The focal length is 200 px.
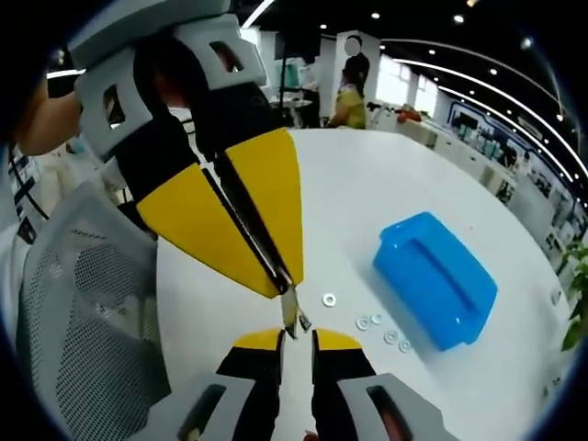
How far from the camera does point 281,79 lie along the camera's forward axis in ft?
4.216

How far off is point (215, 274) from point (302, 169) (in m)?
0.301

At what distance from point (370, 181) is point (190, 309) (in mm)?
409

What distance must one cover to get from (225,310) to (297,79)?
5.817ft

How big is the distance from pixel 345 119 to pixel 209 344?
1.800 meters

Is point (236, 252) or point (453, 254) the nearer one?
point (236, 252)

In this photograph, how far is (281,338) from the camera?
88 millimetres

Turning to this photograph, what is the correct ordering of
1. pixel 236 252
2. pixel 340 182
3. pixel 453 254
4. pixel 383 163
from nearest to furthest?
pixel 236 252, pixel 453 254, pixel 340 182, pixel 383 163

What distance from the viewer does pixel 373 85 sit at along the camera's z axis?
3.008m

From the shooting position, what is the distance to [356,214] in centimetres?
30.8

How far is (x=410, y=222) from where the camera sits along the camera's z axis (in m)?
0.228

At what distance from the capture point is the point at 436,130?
191.7 centimetres

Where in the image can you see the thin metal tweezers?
[296,318]

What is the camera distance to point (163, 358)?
5.24 inches

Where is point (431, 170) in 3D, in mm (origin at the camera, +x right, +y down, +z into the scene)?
(470, -225, 532)

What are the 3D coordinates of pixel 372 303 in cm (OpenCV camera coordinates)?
(8.4, 7.7, 19.5)

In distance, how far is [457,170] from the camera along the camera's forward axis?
2.036 ft

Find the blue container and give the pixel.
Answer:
(437, 281)

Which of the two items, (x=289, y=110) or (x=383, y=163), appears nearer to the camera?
(x=383, y=163)
